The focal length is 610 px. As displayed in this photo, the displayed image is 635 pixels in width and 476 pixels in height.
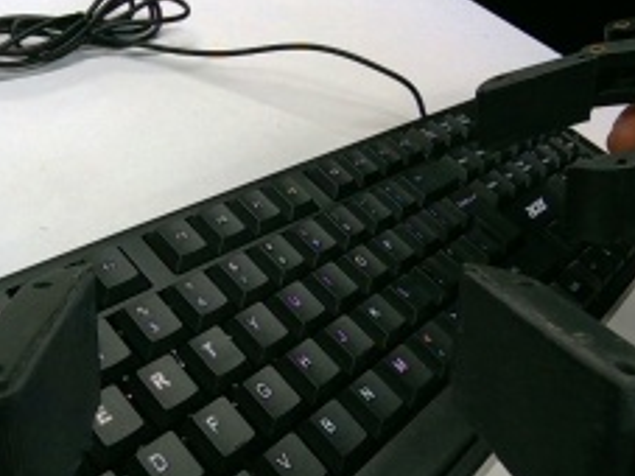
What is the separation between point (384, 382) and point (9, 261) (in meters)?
0.130

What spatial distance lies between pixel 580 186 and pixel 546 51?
1.436 feet

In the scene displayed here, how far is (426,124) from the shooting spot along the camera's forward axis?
33.1 cm

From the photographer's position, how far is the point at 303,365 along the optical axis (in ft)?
0.599

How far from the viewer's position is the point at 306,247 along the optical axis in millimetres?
221

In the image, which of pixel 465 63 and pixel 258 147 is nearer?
pixel 258 147

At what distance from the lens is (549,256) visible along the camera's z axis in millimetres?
285

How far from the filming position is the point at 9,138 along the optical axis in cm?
23.6

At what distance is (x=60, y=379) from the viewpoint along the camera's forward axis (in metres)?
0.078

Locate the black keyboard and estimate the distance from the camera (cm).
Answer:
(225,334), 17.8 cm

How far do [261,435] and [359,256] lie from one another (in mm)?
85

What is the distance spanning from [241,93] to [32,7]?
12.4 centimetres

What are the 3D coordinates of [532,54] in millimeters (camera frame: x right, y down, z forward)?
(175, -151, 540)

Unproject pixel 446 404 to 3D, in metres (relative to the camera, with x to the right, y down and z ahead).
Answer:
(0.040, 0.053, 0.197)

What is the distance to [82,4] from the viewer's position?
1.106 feet

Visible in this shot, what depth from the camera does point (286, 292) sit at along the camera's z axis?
0.659 feet

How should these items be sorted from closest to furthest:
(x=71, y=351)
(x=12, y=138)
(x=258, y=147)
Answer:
(x=71, y=351)
(x=12, y=138)
(x=258, y=147)

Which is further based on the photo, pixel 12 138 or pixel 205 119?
pixel 205 119
